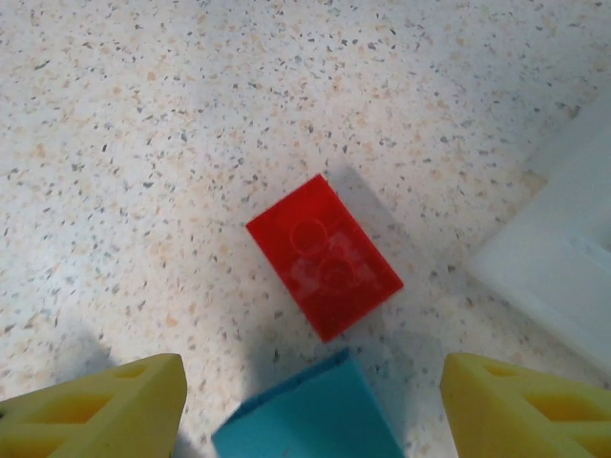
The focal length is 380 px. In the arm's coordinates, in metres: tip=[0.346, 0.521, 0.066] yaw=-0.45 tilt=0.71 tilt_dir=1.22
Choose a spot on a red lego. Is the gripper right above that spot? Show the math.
Red lego: at (331, 269)
Where the gripper would land: (320, 359)
Offset right in the image: about 0.004 m
Offset up in the image: about 0.030 m
Image right, in the arm's axes = (cos(yaw), sin(yaw)) = (cos(-0.45), sin(-0.45)) = (0.900, -0.435)
Image up, in the arm's axes = (-sin(yaw), cos(yaw)) = (0.435, 0.900)
Move = offset right * image right + offset up * image up = 0.004 * (0.900, -0.435) + 0.030 * (0.435, 0.900) = (0.017, 0.025) m
Target = tip + move = (0.346, 0.521) + (0.017, 0.025) = (0.363, 0.546) m
Length of the move = sqrt(0.017^2 + 0.025^2) = 0.030 m
Lined up (within 0.02 m)? 0.030 >= 0.02, so no
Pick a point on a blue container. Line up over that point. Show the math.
Blue container: at (321, 414)
Where the gripper would land: (320, 359)
Offset right in the image: about 0.001 m
Offset up in the image: about -0.013 m
Image right, in the arm's axes = (cos(yaw), sin(yaw)) = (cos(-0.45), sin(-0.45)) = (0.900, -0.435)
Image up, in the arm's axes = (-sin(yaw), cos(yaw)) = (0.435, 0.900)
Move = offset right * image right + offset up * image up = 0.001 * (0.900, -0.435) + (-0.013) * (0.435, 0.900) = (-0.005, -0.012) m
Target = tip + move = (0.346, 0.521) + (-0.005, -0.012) = (0.341, 0.509) m
Length of the move = sqrt((-0.005)^2 + (-0.012)^2) = 0.013 m
Lined up before moving (within 0.02 m)? 0.013 < 0.02, so yes
